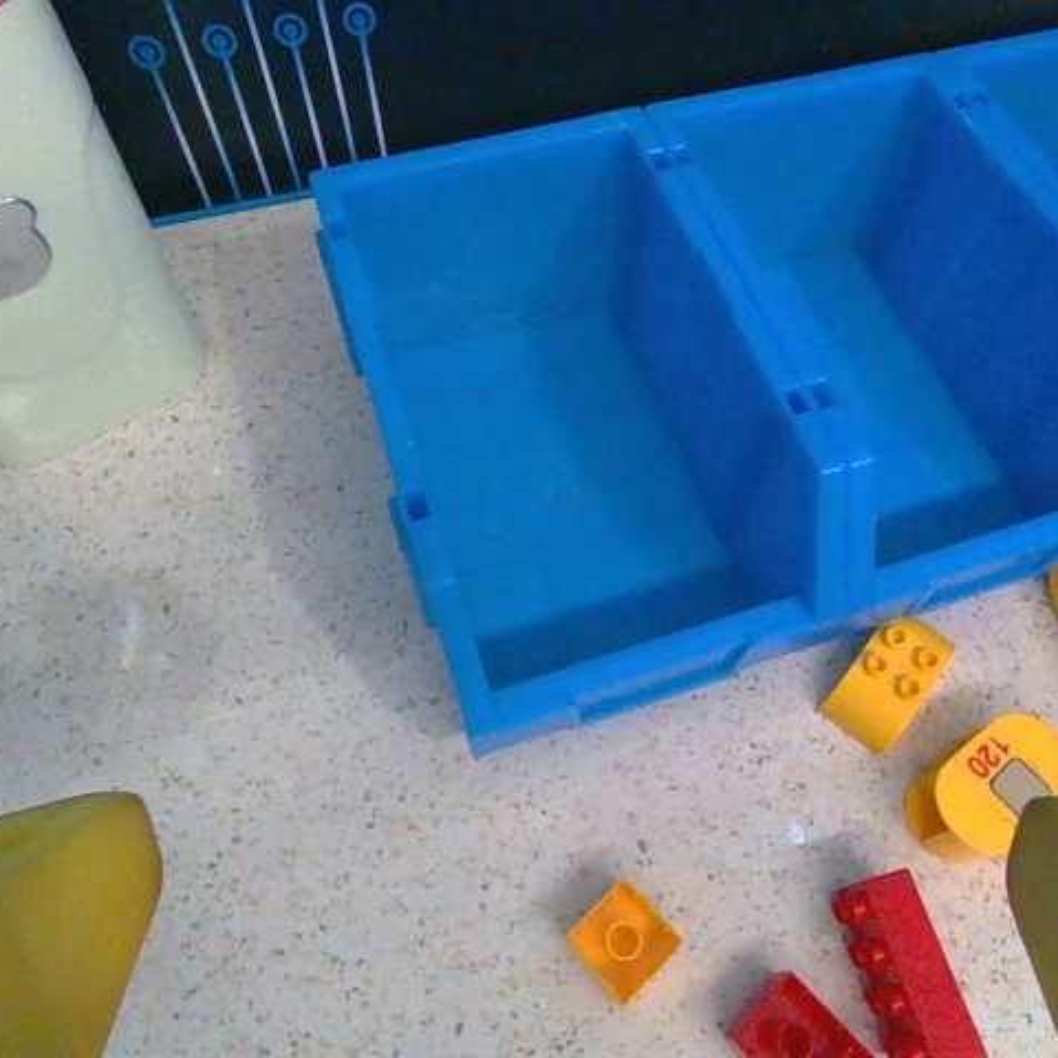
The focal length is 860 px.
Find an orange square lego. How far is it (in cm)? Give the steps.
Location: (622, 937)
Edge pixels: (593, 910), (655, 973)
Apparent size = sqrt((655 - 593)^2 + (973 - 910)^2) = 88 px
Physical size: about 3.1 cm
Distance from the camera = focal length * physical size / apparent size = 860 * 3.1 / 88 = 30.3 cm
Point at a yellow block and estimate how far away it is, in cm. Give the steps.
Location: (882, 693)
Edge pixels: (852, 733), (927, 629)
Apparent size = sqrt((927 - 852)^2 + (733 - 629)^2) = 128 px
Physical size: about 5.7 cm
Distance from the camera = focal length * physical size / apparent size = 860 * 5.7 / 128 = 38.3 cm
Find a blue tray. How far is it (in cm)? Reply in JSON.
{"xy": [754, 373], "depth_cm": 32.8}
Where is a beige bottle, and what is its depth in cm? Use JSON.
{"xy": [20, 296], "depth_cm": 34.5}
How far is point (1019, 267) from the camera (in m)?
0.39
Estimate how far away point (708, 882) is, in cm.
33.9
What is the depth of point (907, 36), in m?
0.58
